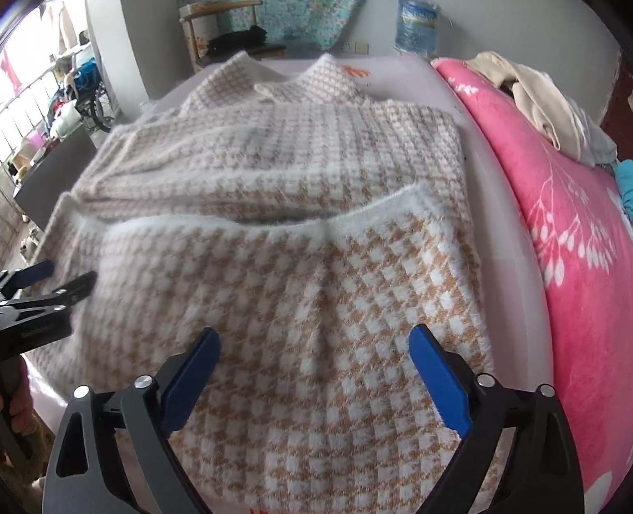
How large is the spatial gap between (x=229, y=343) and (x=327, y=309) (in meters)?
0.06

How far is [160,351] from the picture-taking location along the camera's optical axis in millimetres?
110

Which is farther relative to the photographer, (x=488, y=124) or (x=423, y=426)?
(x=488, y=124)

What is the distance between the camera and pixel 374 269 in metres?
0.14

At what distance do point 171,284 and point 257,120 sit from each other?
184mm

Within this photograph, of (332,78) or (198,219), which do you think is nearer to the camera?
(198,219)

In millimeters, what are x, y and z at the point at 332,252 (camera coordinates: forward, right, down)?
(149, 9, -3)

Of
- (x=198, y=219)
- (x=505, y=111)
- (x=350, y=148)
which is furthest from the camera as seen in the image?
(x=505, y=111)

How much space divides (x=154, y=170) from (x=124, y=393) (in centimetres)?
21.4

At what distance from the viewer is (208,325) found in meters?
0.12

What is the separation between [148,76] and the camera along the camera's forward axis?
968mm

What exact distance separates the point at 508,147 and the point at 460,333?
0.943 feet

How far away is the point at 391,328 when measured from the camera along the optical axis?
0.427ft

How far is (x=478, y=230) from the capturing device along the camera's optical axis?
0.566 feet

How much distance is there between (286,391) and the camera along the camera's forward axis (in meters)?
0.12

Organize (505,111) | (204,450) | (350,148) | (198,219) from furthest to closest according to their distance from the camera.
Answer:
(505,111)
(350,148)
(198,219)
(204,450)

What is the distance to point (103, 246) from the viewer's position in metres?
0.16

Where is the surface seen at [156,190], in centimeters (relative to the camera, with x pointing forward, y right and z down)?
(16.5, -12.5, -5.3)

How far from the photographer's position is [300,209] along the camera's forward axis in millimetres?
157

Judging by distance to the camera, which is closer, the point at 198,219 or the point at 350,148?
the point at 198,219

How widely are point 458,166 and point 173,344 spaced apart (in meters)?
0.25

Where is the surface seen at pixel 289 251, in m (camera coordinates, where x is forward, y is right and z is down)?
(0.143, -0.016, -0.003)

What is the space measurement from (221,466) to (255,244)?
126mm
